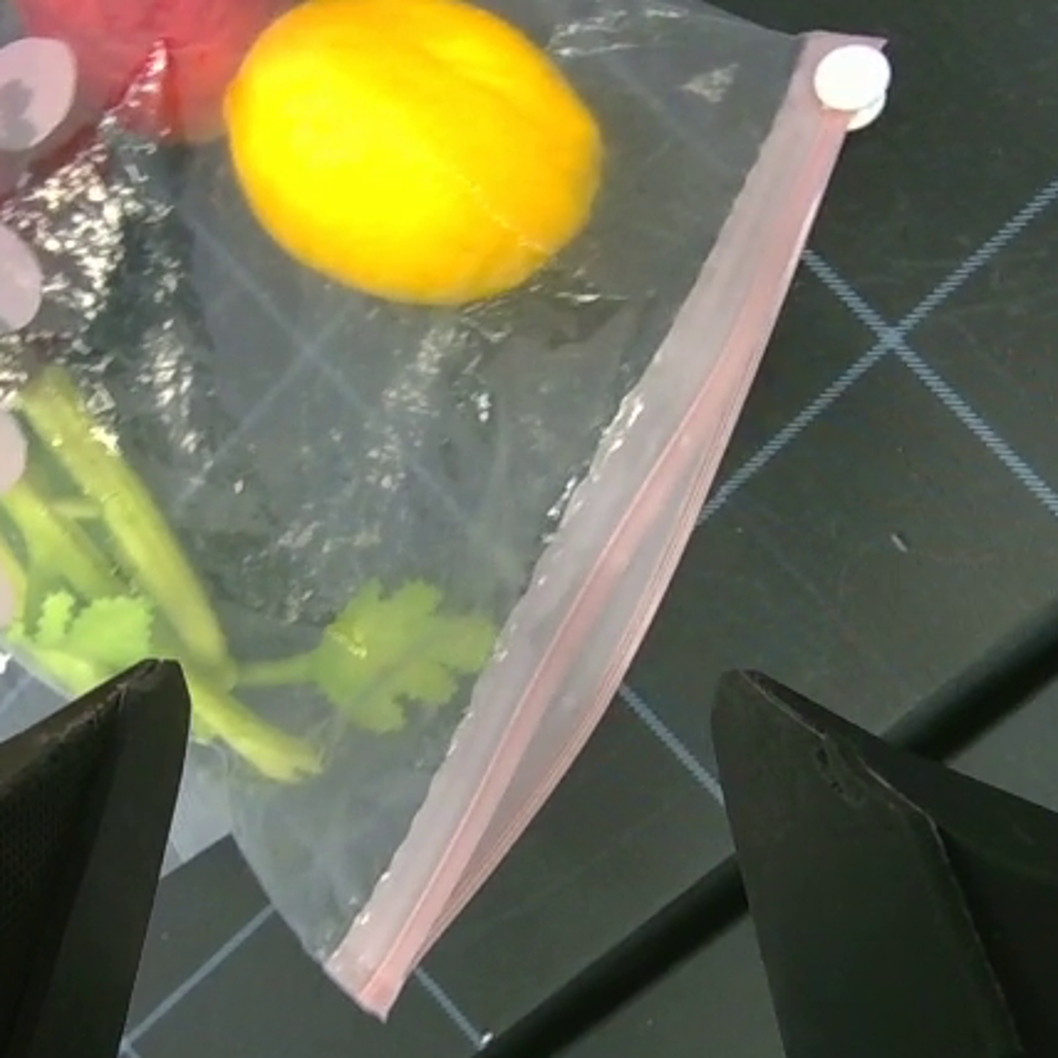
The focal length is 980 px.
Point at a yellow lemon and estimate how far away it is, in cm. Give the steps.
Pixel: (417, 154)
Endpoints: (245, 62), (578, 229)
Apparent span = √((578 - 245)² + (229 - 62)²) = 373 px
Actual span ≈ 8.0 cm
Depth = focal length × actual span / apparent span = 980 × 8.0 / 373 = 21.0 cm
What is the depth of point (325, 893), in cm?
29.1
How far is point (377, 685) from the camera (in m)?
0.279
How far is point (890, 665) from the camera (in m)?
0.239
